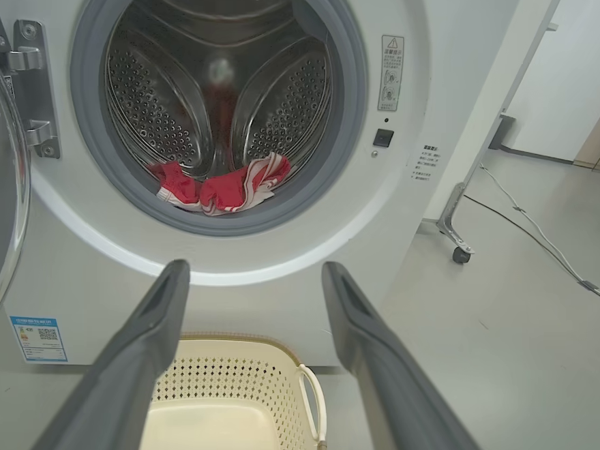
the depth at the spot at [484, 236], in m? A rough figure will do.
1.44 metres
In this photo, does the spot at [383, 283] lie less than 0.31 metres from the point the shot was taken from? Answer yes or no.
no
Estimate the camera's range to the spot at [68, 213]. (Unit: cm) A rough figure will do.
37 centimetres
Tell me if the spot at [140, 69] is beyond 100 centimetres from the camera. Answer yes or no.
no
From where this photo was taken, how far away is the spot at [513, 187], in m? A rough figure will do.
2.19 metres
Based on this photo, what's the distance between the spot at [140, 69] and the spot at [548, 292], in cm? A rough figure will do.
136 centimetres
